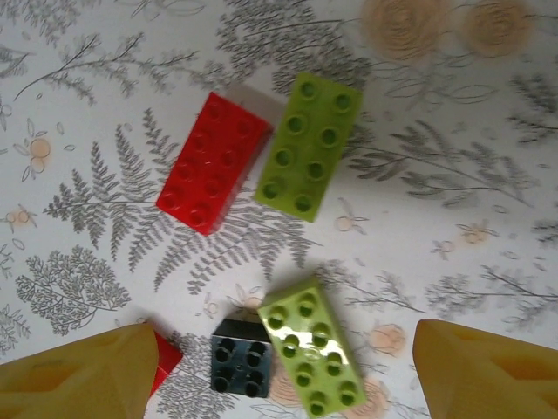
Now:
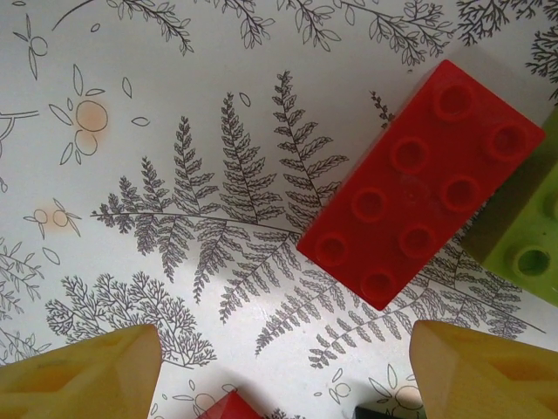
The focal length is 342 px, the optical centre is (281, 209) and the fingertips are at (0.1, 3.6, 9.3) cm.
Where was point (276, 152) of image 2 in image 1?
[149, 155]
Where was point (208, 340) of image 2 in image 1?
[124, 286]
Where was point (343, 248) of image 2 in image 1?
[175, 199]
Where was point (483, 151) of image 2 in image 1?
[233, 135]
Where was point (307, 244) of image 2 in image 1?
[160, 202]
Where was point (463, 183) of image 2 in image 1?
[228, 153]
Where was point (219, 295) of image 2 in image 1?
[127, 253]
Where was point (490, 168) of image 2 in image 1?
[238, 143]
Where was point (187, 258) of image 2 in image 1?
[105, 231]
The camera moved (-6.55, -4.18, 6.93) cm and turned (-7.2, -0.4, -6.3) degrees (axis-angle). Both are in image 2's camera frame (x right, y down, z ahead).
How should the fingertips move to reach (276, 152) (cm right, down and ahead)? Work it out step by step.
In image 1: (149, 155)
Lens distortion: small
Corrected for the turn = (149, 155) rotated by (7.2, 0.4, 6.3) degrees = (157, 95)
Disparity in x = 157 - 276 = -119 px
Pixels from centre = 157 - 281 = -124 px
Depth = (focal length × move right - pixels from centre × move ahead) / disparity = (342 × (-6.55) - (-124) × 6.93) / (-119) = (-2240.1 - (-859.32)) / (-119) = -1380.78 / (-119) = 11.6 cm
Right of the camera = (x - centre x) × depth / focal length = (276 - 281) × 11.6 / 342 = -0.2 cm
Down from the camera = (y - centre y) × depth / focal length = (152 - 209) × 11.6 / 342 = -1.9 cm
From the fingertips = (right, down, depth) - fingertips = (-0.2, -1.9, 11.6) - (0.1, 3.6, 9.3) = (-0.3, -5.5, 2.3) cm
Would closing now pinch that exact spot? no
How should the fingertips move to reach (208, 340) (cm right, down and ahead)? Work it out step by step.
In image 1: (124, 286)
Lens distortion: small
Corrected for the turn = (124, 286) rotated by (7.2, 0.4, 6.3) degrees = (124, 225)
Disparity in y = 225 - 340 = -115 px
Pixels from centre = 225 - 209 = 16 px
Depth = (focal length × move down - pixels from centre × move ahead) / disparity = (342 × (-4.18) - 16 × 6.93) / (-115) = (-1429.56 - 110.88) / (-115) = -1540.44 / (-115) = 13.4 cm
Right of the camera = (x - centre x) × depth / focal length = (208 - 281) × 13.4 / 342 = -2.9 cm
Down from the camera = (y - centre y) × depth / focal length = (340 - 209) × 13.4 / 342 = 5.1 cm
From the fingertips = (right, down, depth) - fingertips = (-2.9, 5.1, 13.4) - (0.1, 3.6, 9.3) = (-3.0, 1.5, 4.1) cm
Would closing now pinch that exact spot? no
